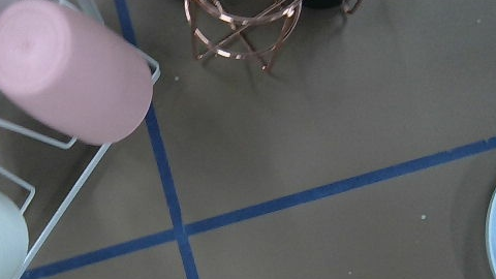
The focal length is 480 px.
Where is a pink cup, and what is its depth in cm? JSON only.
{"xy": [69, 71], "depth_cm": 25.9}
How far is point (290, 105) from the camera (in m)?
0.41
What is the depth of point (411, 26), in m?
0.41
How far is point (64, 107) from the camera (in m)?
0.28
